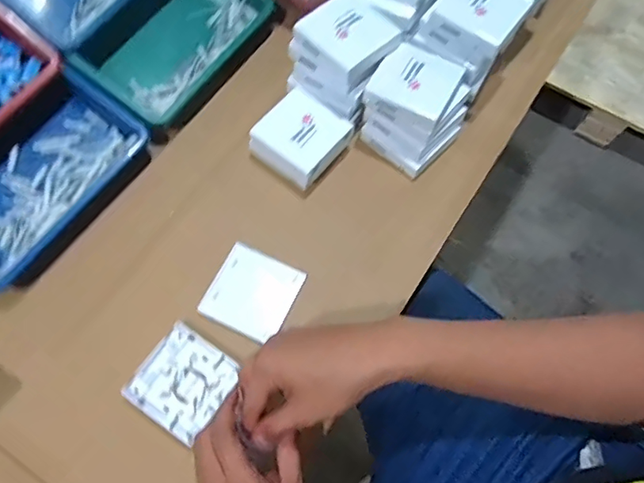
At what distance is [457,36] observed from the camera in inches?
23.51

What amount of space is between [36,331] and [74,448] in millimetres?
128

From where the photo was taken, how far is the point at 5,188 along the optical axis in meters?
0.56

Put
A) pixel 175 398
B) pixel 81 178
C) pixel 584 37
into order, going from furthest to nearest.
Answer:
pixel 584 37 → pixel 81 178 → pixel 175 398

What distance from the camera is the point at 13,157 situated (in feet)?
1.88

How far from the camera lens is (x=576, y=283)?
1404 millimetres

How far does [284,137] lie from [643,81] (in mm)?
1387

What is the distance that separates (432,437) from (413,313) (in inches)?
6.15

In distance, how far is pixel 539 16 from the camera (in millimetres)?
747

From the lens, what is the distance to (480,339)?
1.300ft

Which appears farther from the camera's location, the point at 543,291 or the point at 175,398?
the point at 543,291

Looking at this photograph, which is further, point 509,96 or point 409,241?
point 509,96

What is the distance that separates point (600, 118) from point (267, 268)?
52.41 inches

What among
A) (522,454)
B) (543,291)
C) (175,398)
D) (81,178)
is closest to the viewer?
(522,454)

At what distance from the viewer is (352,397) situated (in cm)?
39.8

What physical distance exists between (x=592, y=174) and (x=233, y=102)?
4.088 feet

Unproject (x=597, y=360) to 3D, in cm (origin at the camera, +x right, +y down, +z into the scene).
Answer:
(20.4, 8.8, 39.1)

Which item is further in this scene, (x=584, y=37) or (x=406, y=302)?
(x=584, y=37)

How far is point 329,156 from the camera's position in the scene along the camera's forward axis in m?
0.60

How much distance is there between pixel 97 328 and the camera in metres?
0.57

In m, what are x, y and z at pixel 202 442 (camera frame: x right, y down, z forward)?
(-0.100, 0.168, 0.430)

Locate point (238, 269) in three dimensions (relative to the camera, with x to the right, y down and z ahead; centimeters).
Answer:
(-9.1, 3.1, 56.4)

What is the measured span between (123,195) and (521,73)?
1.779ft
